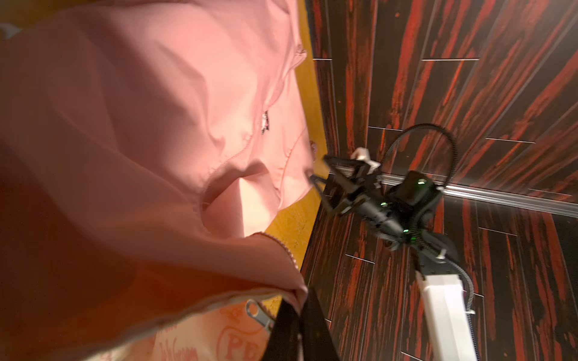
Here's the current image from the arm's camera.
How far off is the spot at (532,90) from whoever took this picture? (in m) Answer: About 0.460 metres.
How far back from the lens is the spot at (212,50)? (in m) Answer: It's 0.151 metres away.
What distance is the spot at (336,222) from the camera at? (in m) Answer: About 0.885 metres from the camera.
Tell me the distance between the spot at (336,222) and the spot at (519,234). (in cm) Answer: approx 64.2 centimetres
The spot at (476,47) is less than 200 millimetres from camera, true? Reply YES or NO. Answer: NO
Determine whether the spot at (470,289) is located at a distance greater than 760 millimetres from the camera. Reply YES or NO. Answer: NO
